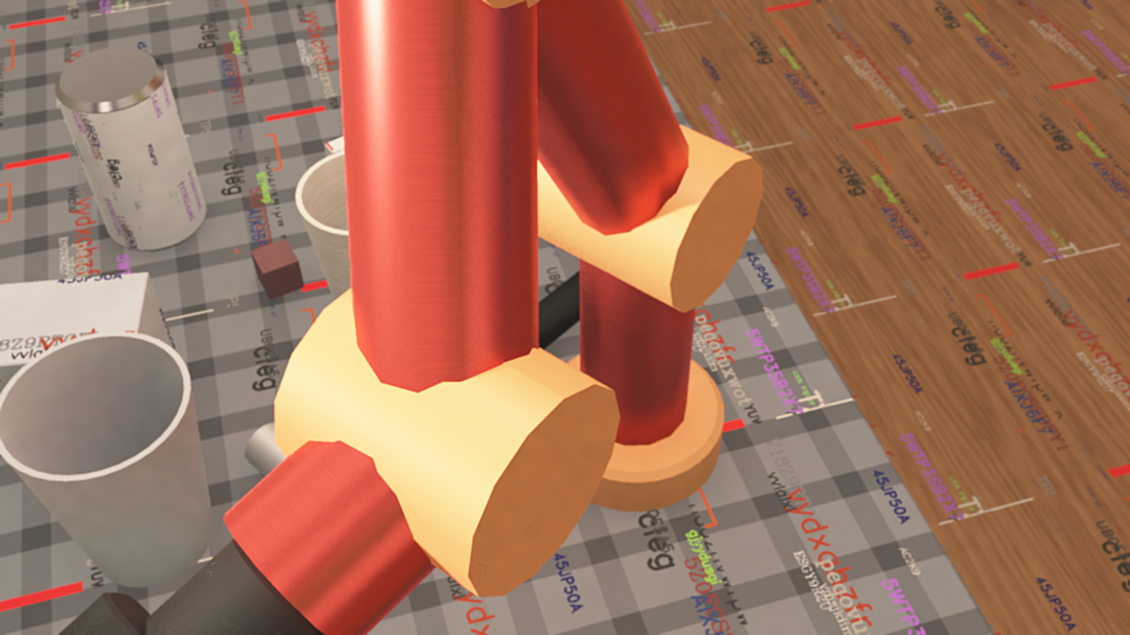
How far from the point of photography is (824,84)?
78.87 inches

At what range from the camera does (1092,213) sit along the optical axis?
1781mm

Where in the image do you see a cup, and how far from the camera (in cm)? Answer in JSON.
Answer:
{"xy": [104, 427], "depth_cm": 64.7}

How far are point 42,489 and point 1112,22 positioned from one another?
2034 mm

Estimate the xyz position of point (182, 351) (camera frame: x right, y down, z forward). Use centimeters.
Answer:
(-23.6, 2.1, 76.0)

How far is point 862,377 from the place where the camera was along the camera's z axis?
157.4 cm

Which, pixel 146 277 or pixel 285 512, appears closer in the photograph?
pixel 285 512

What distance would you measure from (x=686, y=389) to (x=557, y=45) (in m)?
0.287

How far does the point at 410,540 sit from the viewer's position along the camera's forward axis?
1.227 feet

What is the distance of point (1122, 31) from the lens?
209.6cm

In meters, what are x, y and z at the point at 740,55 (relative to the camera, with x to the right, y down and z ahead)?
(0.294, -0.440, 2.062)

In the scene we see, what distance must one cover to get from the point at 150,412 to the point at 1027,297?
52.20 inches

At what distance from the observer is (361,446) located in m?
0.374

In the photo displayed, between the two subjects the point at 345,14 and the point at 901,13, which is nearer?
the point at 345,14

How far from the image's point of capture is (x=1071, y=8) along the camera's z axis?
214.6 centimetres

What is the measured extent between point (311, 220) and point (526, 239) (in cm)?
34.5

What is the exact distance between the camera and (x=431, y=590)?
0.642 metres

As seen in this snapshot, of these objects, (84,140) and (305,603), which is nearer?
(305,603)
